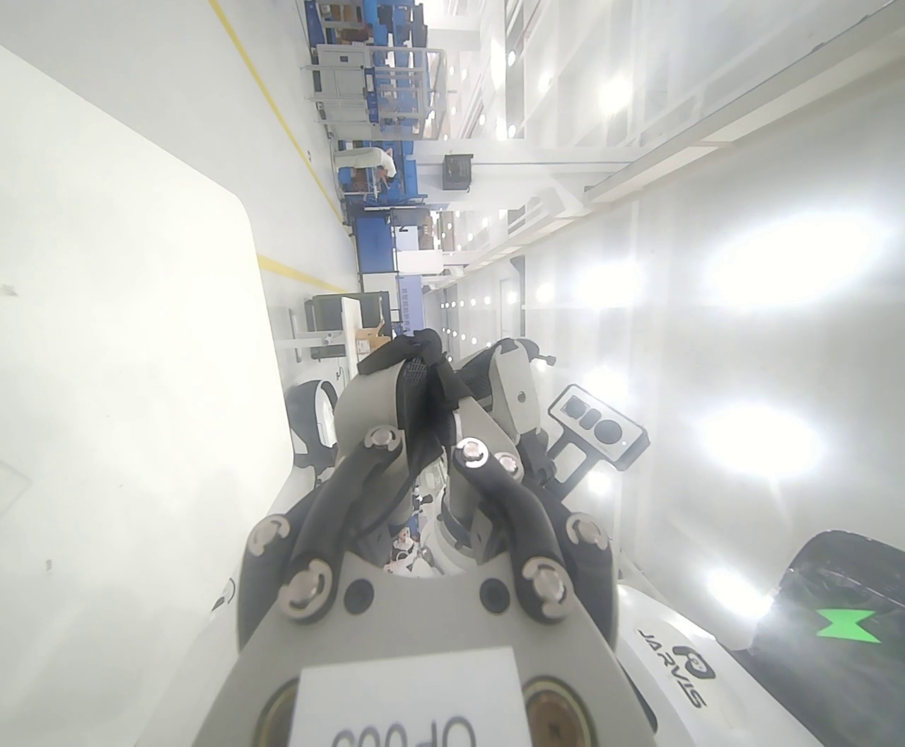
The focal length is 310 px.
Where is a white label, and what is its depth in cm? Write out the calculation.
Pixel: (463, 699)
Edges: (298, 697), (522, 697)
Apparent size = 522 - 298 = 224 px
True size ≈ 3.5 cm
Distance from the camera = focal length × true size / apparent size = 310 × 3.5 / 224 = 4.8 cm
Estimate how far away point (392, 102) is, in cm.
448.9
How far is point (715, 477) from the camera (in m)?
3.85
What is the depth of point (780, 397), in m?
3.28
